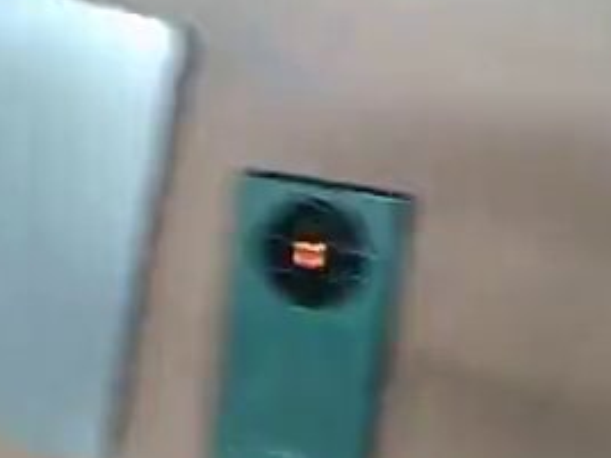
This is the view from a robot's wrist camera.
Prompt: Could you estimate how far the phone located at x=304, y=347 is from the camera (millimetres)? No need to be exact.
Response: 381

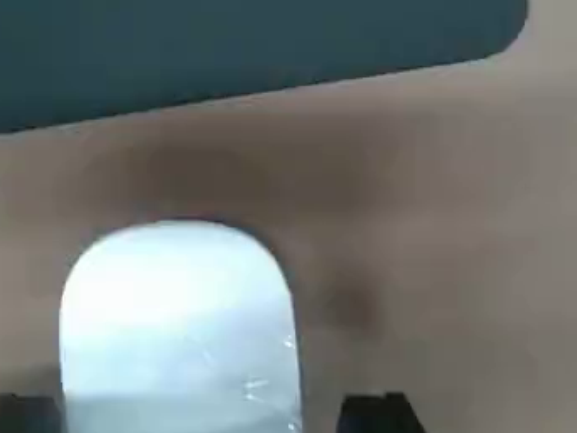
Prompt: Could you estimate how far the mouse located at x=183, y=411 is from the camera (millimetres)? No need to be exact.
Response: 149

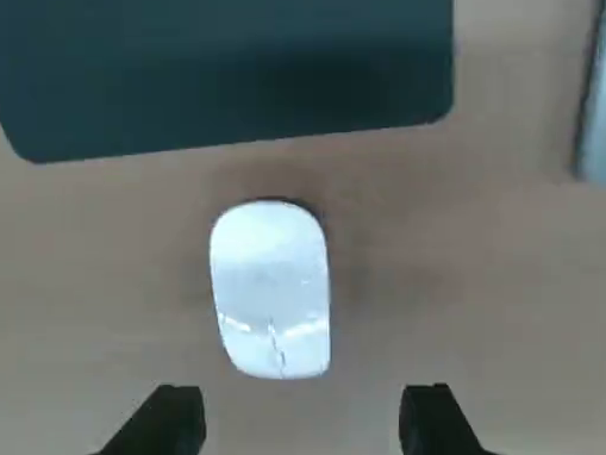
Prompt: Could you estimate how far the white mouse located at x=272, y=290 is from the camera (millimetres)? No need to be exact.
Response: 221

